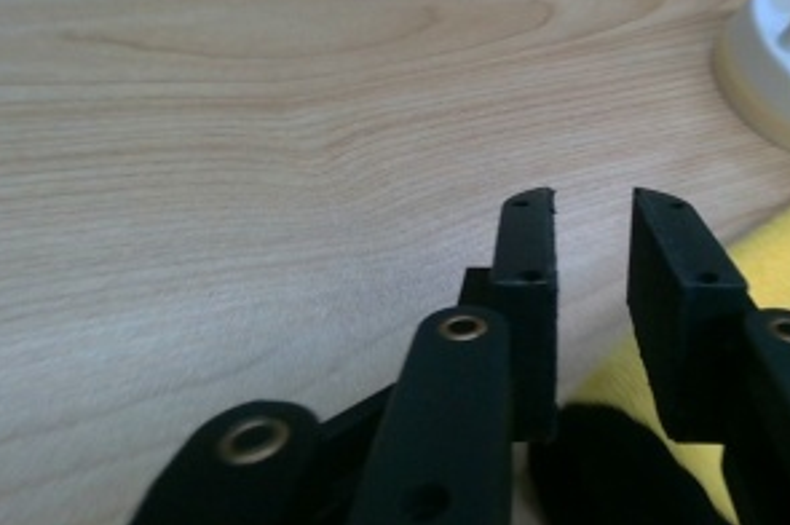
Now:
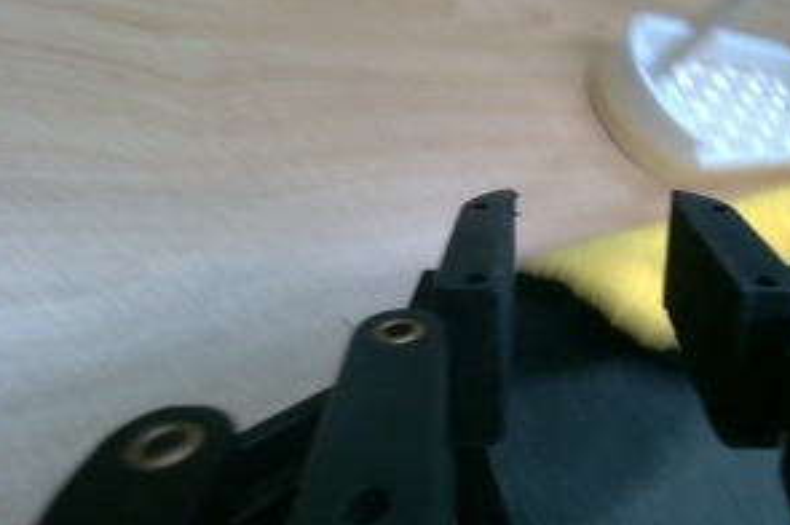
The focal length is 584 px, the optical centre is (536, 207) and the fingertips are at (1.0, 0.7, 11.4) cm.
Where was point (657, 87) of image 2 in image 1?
[789, 55]
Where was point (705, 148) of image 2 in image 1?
out of view
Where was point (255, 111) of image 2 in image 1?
[366, 167]
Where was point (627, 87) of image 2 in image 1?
[754, 62]
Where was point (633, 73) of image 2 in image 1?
[759, 46]
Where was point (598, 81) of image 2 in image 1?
[723, 62]
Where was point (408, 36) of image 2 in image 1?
[510, 57]
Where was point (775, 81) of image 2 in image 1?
out of view
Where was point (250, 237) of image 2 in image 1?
[372, 295]
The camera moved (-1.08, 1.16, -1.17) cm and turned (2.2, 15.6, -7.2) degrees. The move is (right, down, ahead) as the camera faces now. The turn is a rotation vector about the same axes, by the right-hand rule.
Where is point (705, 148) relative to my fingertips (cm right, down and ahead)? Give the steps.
Match in image 1: out of view, so can't triangulate
Depth ≈ 23.2 cm
Right of the camera = (x − centre x) × depth / focal length = (705 − 536) × 23.2 / 584 = 6.7 cm
Down from the camera = (y − centre y) × depth / focal length = (148 − 207) × 23.2 / 584 = -2.3 cm
From the fingertips = (right, down, depth) − fingertips = (6.7, -2.3, 23.2) − (1.0, 0.7, 11.4) = (5.7, -3.0, 11.8) cm
Would closing now pinch that exact spot? no
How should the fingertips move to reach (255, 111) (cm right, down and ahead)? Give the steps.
Match in image 1: (366, 167)
Lens distortion: small
With the camera's turn undone = (366, 167) rotated by (-2.2, -15.6, 7.2) degrees = (181, 151)
Parallax in x = 181 − 255 = -74 px
Pixels from centre = 181 − 536 = -355 px
Depth = (focal length × move right − pixels from centre × move ahead) / parallax = (584 × (-1.08) − (-355) × (-1.17)) / (-74) = (-630.72 − 415.35) / (-74) = -1046.07 / (-74) = 14.1 cm
Right of the camera = (x − centre x) × depth / focal length = (255 − 536) × 14.1 / 584 = -6.8 cm
Down from the camera = (y − centre y) × depth / focal length = (111 − 207) × 14.1 / 584 = -2.3 cm
From the fingertips = (right, down, depth) − fingertips = (-6.8, -2.3, 14.1) − (1.0, 0.7, 11.4) = (-7.8, -3.0, 2.7) cm
Would closing now pinch that exact spot? no
